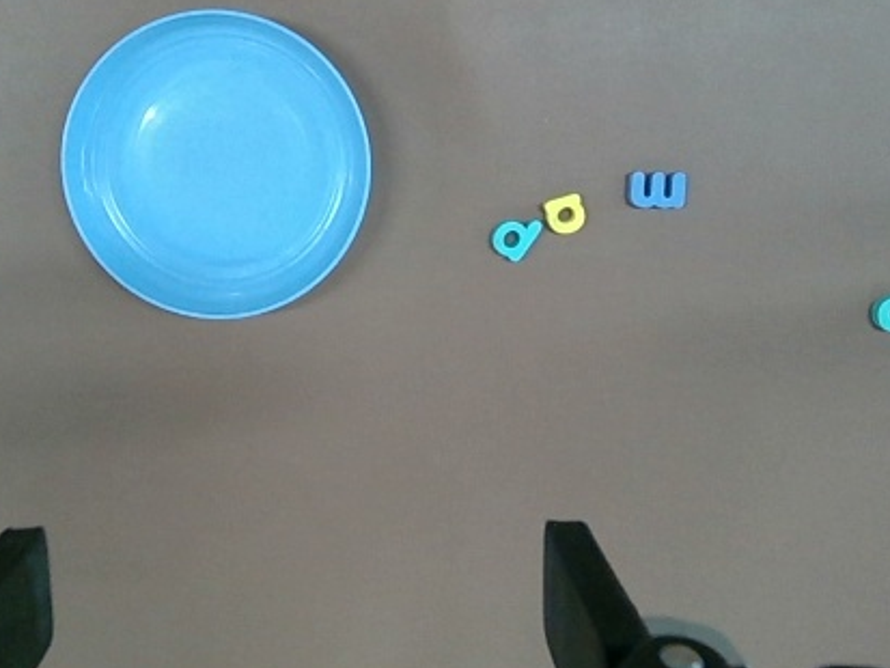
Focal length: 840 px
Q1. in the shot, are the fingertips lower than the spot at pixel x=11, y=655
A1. No.

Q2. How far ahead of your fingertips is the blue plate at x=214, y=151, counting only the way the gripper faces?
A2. 15.6 inches.

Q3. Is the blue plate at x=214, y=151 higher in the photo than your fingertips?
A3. Yes.

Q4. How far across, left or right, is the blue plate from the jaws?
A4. Left 3.2 inches.

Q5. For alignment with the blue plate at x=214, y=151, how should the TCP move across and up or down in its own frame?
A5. Left 3.2 inches; up 3.0 inches.

